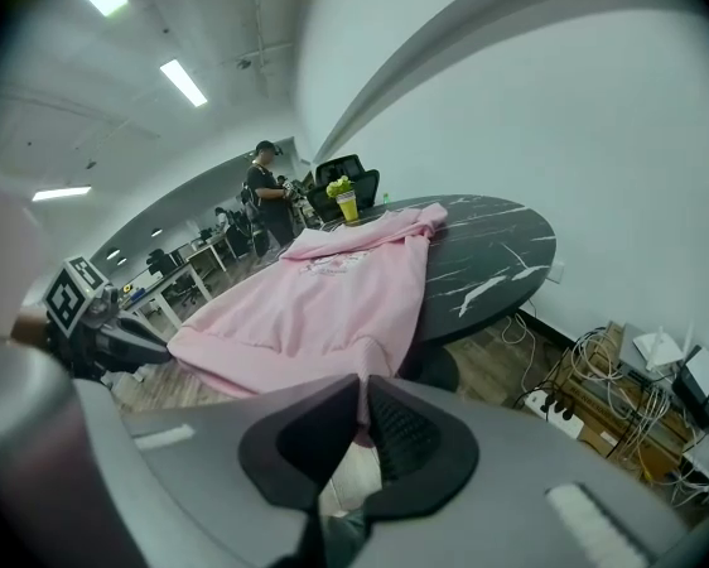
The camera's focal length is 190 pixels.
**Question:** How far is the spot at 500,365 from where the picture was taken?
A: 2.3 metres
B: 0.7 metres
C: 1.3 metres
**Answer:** B: 0.7 metres

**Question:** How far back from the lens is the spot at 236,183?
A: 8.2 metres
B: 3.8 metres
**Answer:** B: 3.8 metres

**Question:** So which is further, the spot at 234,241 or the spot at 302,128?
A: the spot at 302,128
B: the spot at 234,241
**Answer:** B: the spot at 234,241

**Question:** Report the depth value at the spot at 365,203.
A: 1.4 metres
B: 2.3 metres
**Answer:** A: 1.4 metres

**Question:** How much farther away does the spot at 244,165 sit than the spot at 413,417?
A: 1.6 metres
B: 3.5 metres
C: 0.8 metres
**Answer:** B: 3.5 metres

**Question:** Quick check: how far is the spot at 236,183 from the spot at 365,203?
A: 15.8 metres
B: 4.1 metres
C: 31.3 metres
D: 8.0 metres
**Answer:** B: 4.1 metres

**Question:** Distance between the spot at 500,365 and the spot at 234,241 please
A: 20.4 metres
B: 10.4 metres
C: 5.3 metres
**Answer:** C: 5.3 metres

